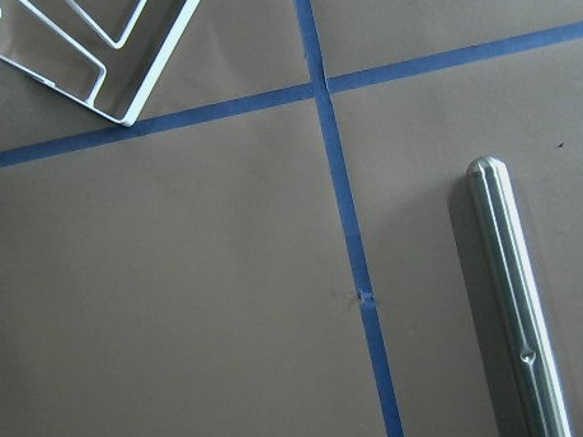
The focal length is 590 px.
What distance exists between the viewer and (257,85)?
372mm

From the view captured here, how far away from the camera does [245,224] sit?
1.211ft

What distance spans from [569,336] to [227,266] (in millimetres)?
213

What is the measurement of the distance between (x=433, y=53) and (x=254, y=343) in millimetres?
211

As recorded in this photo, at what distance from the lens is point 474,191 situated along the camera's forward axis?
13.66 inches

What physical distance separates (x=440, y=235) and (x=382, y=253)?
3.7 cm

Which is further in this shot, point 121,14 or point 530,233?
point 121,14

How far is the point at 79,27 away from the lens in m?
0.380

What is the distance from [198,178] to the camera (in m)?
0.373

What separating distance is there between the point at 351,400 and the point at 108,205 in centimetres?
19.4

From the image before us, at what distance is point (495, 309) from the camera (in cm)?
35.5

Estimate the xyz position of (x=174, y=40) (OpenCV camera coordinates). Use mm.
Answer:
(-73, -111, 376)

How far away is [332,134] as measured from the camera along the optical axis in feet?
1.206

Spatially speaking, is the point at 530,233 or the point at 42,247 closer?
the point at 530,233

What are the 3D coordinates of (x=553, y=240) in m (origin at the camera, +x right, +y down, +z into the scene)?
(0.160, 0.014, 0.354)

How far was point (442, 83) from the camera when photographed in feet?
1.192

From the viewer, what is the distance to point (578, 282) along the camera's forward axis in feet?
1.154

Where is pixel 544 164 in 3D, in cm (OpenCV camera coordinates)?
(15.5, -3.3, 35.6)

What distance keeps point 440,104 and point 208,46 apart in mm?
149

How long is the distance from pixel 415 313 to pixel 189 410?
15.2 cm
